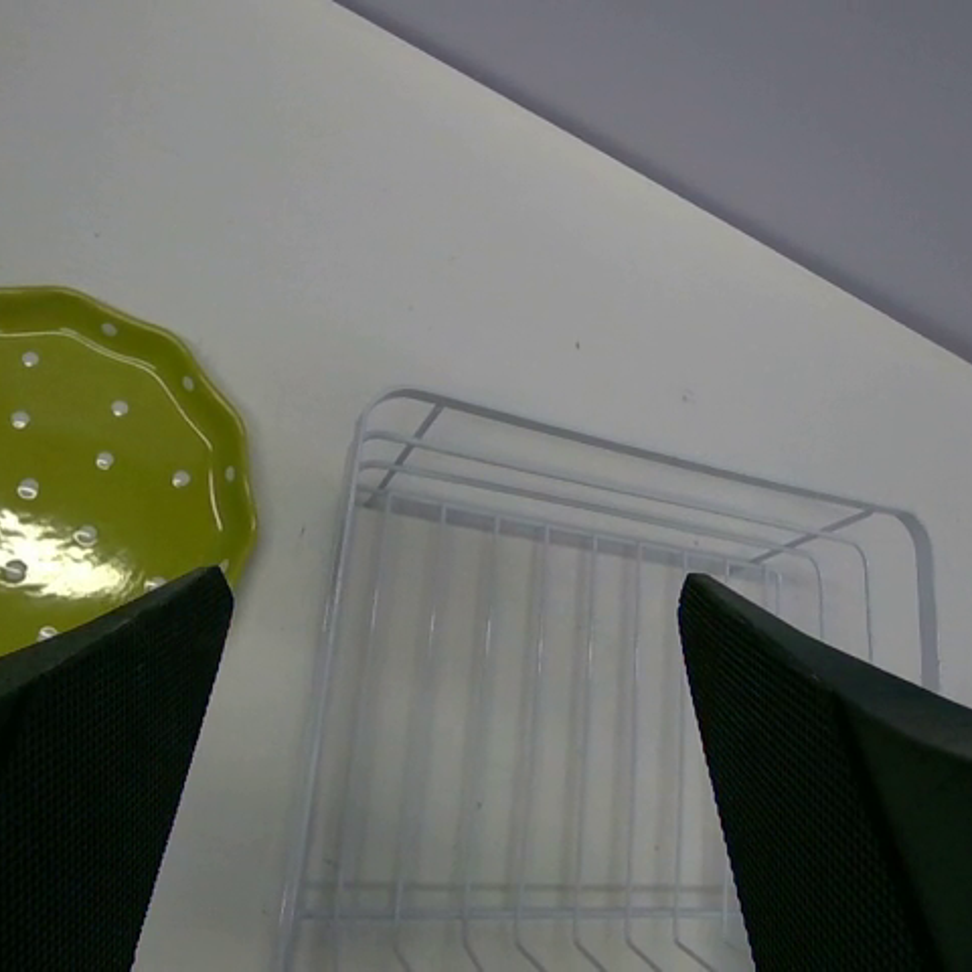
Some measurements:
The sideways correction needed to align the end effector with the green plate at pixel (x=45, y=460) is 189 mm left.
